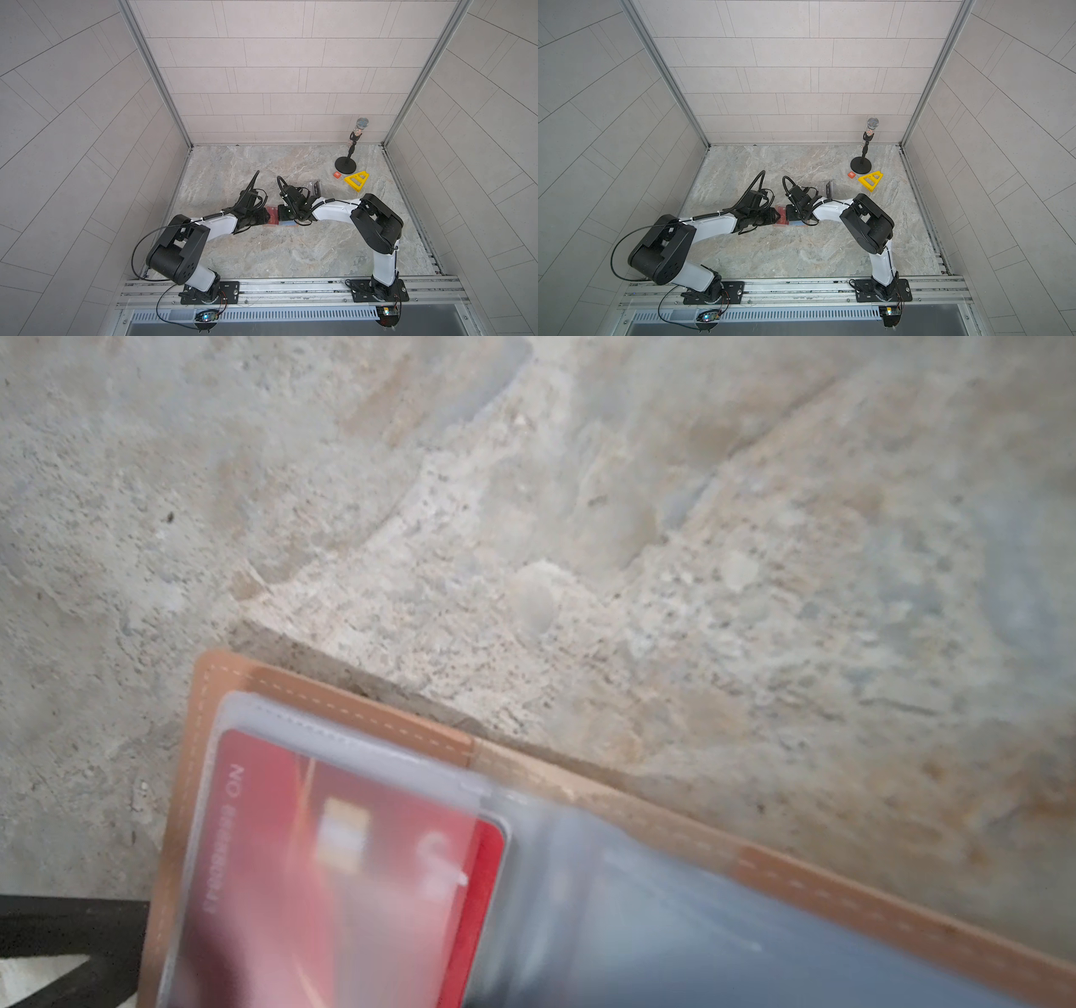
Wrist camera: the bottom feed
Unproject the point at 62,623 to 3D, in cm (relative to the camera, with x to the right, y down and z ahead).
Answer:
(-12.0, -1.2, 13.2)

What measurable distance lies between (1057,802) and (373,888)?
9.4 centimetres

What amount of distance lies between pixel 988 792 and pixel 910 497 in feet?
0.120

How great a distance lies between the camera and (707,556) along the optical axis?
0.298ft

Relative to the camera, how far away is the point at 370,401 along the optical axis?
110mm

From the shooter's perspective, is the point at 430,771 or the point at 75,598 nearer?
the point at 430,771

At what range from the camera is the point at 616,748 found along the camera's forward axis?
0.092 metres

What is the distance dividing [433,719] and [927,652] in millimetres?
73

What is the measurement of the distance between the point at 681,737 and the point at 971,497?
0.147 ft

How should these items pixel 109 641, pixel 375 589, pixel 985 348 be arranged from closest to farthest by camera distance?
pixel 985 348 → pixel 375 589 → pixel 109 641

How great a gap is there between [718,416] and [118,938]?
0.483 ft

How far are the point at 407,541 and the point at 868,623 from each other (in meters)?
0.073

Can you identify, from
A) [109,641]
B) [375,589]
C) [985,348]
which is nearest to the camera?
[985,348]

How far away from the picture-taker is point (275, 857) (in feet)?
0.311

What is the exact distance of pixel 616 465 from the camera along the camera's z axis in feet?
0.314

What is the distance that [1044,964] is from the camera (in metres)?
0.074

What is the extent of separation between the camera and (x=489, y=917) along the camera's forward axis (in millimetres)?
90

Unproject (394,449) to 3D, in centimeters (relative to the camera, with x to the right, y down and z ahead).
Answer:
(-2.7, -3.8, 10.7)

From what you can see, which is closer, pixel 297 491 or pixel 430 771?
pixel 430 771

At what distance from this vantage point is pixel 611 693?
9.3cm

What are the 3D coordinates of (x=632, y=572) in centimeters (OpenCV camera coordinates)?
(1.4, -1.4, 9.4)

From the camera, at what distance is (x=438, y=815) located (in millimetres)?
91

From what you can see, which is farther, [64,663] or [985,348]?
[64,663]
